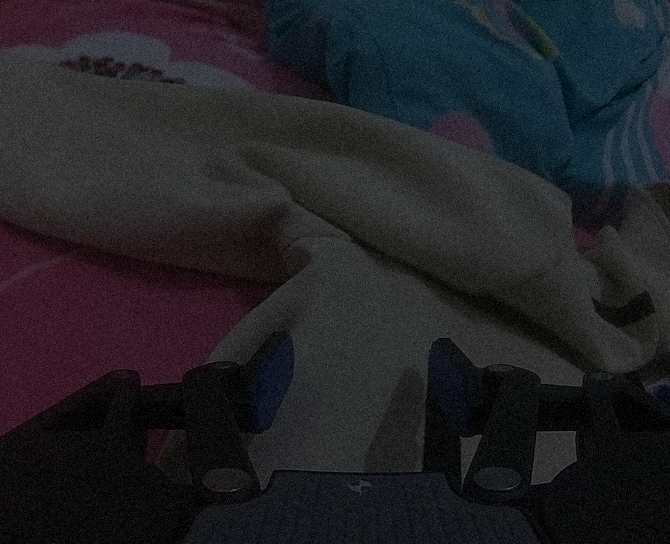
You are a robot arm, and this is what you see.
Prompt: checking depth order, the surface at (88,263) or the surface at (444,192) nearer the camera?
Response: the surface at (88,263)

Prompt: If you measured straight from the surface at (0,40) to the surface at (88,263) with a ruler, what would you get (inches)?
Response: about 12.1 inches

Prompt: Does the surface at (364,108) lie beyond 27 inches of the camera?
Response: no

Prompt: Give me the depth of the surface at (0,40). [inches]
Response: about 11.5 inches

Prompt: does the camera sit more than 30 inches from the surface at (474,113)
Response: no

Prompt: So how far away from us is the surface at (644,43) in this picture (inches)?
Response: about 17.3 inches

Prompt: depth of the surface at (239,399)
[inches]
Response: about 4.1 inches

